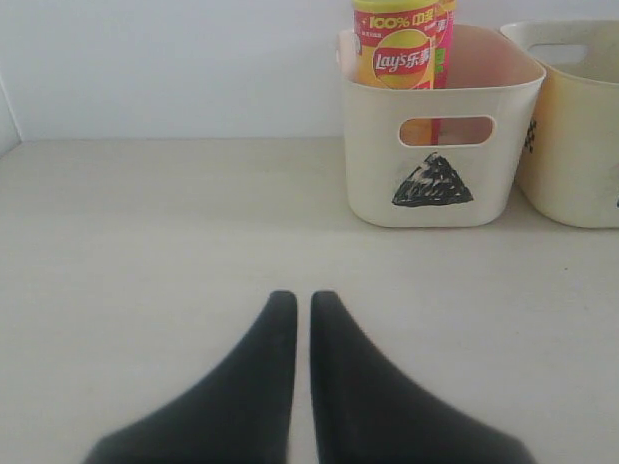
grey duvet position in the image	Not in the image.
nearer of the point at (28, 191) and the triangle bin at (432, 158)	The triangle bin at (432, 158).
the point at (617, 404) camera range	315 millimetres.
